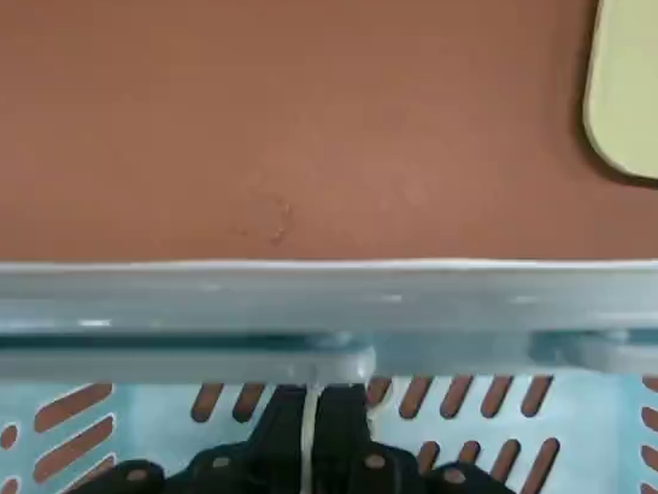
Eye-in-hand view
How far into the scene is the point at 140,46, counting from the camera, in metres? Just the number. 0.244
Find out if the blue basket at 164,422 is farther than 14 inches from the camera No.
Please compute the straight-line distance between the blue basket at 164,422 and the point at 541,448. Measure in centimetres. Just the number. 20.2
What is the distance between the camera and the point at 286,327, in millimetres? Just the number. 69
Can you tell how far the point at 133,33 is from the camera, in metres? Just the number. 0.244
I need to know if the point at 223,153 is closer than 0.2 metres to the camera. No.
